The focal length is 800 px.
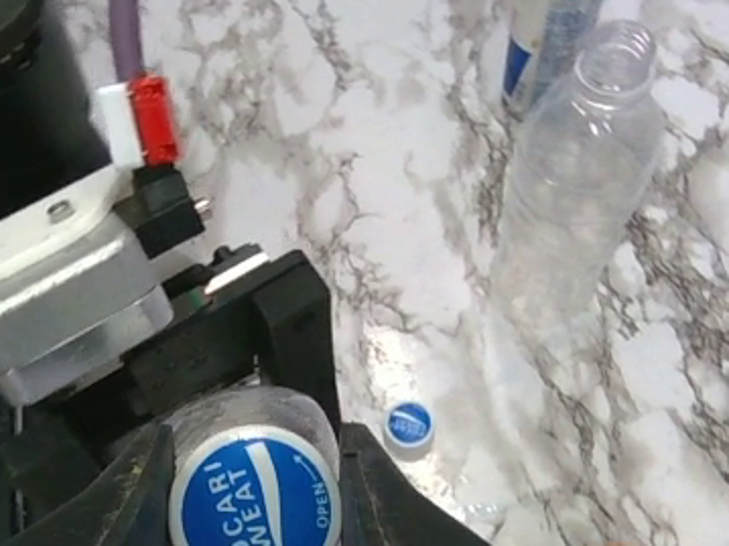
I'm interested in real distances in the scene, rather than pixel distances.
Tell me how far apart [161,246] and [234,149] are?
0.429 metres

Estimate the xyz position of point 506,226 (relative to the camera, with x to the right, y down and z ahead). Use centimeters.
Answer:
(7.6, -2.5, 44.6)

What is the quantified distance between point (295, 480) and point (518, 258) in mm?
344

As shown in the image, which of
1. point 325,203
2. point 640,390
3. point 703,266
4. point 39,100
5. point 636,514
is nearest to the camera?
point 39,100

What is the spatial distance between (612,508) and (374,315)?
0.180 meters

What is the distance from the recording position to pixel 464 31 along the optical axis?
0.639 meters

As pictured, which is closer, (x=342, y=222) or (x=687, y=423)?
(x=687, y=423)

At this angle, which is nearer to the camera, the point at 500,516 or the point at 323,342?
the point at 323,342

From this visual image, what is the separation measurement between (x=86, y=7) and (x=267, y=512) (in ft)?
2.178

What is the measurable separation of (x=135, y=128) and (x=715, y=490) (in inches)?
15.69

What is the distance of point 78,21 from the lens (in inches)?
26.70

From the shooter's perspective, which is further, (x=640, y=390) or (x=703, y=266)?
(x=703, y=266)

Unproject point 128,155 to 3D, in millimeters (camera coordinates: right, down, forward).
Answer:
(-51, -25, 172)

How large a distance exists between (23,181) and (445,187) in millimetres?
364

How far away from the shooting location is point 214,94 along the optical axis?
62.1 centimetres

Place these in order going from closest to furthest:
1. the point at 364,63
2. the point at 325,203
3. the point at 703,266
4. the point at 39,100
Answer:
the point at 39,100
the point at 703,266
the point at 325,203
the point at 364,63

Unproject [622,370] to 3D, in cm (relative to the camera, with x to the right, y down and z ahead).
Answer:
(15.3, 5.9, 48.7)

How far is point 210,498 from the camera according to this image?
0.123 m

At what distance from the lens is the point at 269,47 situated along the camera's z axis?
64.3cm

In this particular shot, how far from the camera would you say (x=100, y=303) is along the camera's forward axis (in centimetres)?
16.2

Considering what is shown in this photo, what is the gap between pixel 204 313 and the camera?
0.223m

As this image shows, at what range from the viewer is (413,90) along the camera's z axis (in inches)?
24.06

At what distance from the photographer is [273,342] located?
228 millimetres
